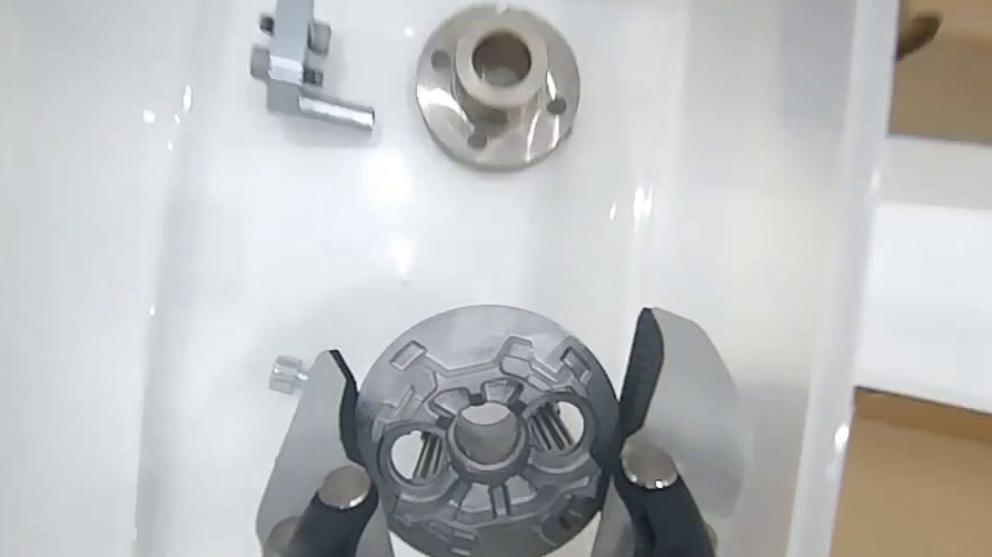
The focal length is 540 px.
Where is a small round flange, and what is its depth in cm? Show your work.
Position in the image: (496, 77)
Edge pixels: (416, 87), (579, 87)
Span in the image = 579 - 416 = 163 px
Actual span ≈ 5.7 cm
Depth = focal length × actual span / span in the image = 540 × 5.7 / 163 = 18.9 cm
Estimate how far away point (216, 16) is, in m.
0.18
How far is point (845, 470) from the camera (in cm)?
19.6
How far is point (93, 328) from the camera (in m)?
0.18
